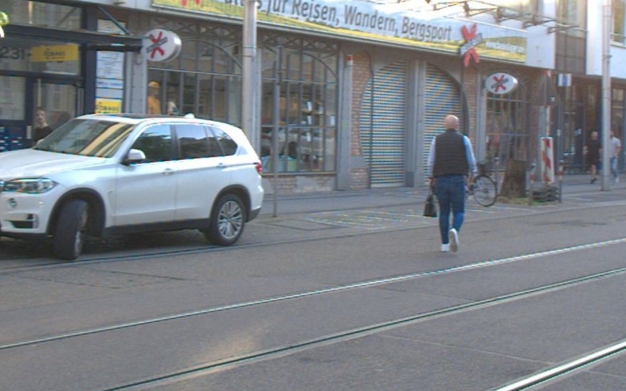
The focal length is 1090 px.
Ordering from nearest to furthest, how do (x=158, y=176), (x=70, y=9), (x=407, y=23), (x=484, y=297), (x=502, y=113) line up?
(x=484, y=297) → (x=158, y=176) → (x=70, y=9) → (x=407, y=23) → (x=502, y=113)

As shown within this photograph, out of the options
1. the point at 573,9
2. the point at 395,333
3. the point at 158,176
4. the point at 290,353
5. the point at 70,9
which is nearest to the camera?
the point at 290,353

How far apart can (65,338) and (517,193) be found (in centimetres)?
1912

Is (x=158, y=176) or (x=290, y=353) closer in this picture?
(x=290, y=353)

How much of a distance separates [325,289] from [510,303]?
6.26 ft

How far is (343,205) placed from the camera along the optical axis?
79.8ft

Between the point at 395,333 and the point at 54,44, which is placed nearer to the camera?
the point at 395,333

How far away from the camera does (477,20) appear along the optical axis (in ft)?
105

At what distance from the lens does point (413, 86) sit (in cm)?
3061

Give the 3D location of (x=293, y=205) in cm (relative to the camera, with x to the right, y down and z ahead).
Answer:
(-43, 21, 2391)

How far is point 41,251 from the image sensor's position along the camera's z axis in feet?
42.8

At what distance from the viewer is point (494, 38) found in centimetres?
3302

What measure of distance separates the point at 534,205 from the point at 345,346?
18590 millimetres

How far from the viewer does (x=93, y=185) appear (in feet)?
44.3

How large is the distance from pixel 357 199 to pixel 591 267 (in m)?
12.9

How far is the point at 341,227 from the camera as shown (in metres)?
19.9

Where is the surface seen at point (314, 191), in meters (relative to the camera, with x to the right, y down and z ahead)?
(0.02, -0.11, 26.89)

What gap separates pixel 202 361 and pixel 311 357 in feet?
2.88

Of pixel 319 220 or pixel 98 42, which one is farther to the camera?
pixel 319 220

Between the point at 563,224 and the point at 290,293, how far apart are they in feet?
38.8

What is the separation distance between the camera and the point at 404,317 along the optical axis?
9.82m

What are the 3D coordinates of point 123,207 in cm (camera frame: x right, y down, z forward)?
(-244, 15, 1389)

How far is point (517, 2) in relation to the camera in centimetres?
3568
